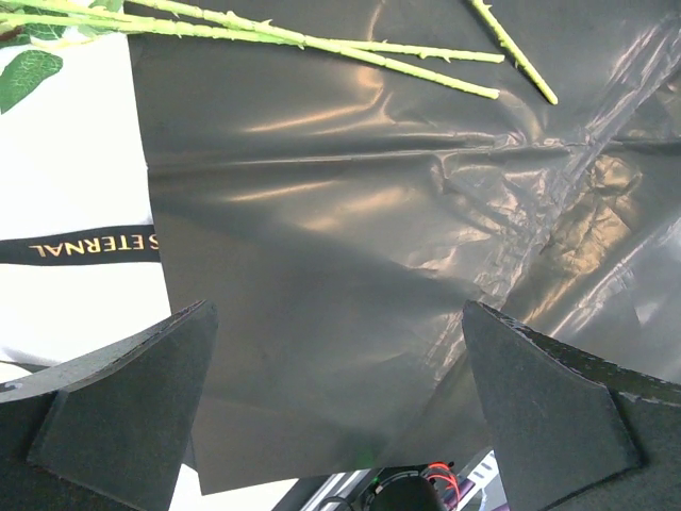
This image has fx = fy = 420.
The gap between the jaw tips and the thin green stem at (507, 37) is about 9.2 in.
